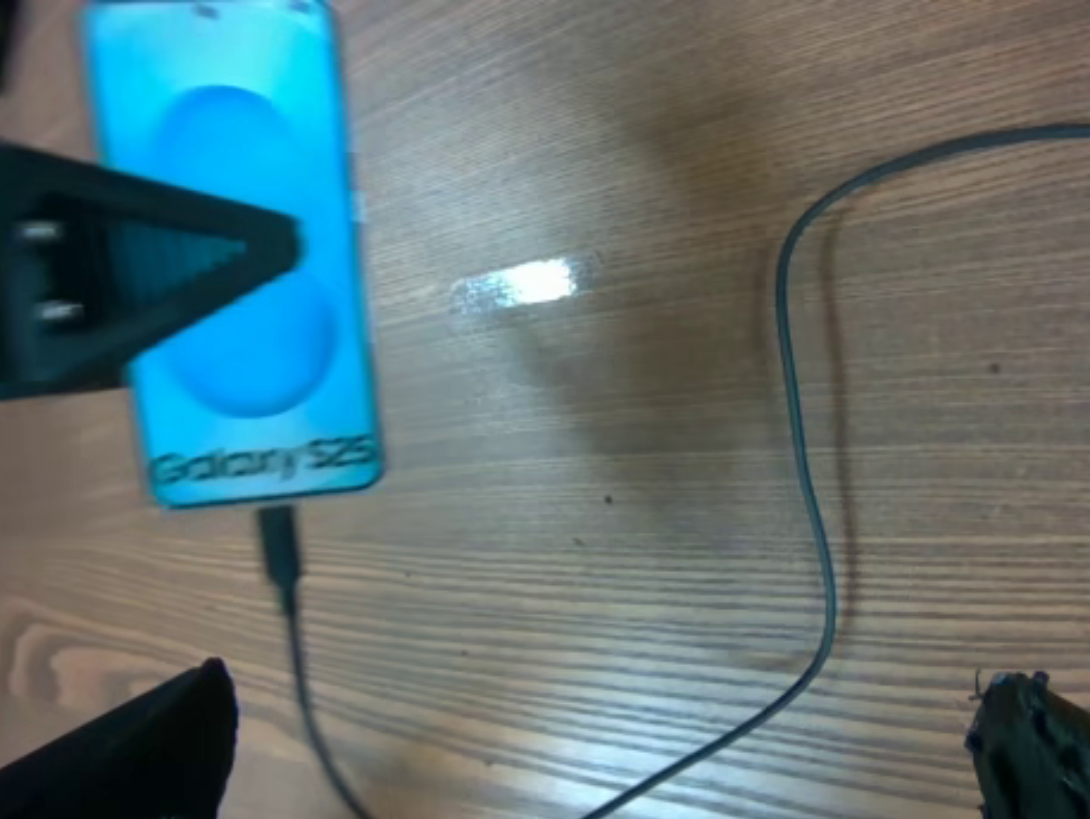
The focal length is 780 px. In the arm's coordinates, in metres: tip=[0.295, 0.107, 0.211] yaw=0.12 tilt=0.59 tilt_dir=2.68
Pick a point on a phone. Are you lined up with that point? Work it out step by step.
Phone: pixel (215, 72)
Where the gripper would land: (900, 460)
Error right in the picture ~ -0.162 m
Error up in the picture ~ 0.117 m
Picture right, in the arm's axes = (cos(yaw), sin(yaw)) = (cos(0.12), sin(0.12)) = (0.993, 0.120)
Picture up, in the arm's axes = (-sin(yaw), cos(yaw)) = (-0.120, 0.993)
Move = error right * picture right + error up * picture up = -0.162 * (0.993, 0.120) + 0.117 * (-0.120, 0.993) = (-0.175, 0.097) m
New position = tip + move = (0.295, 0.107) + (-0.175, 0.097) = (0.120, 0.204) m
Distance to move = sqrt((-0.175)**2 + 0.097**2) = 0.200 m
Lined up (within 0.02 m)? 0.200 >= 0.02, so no
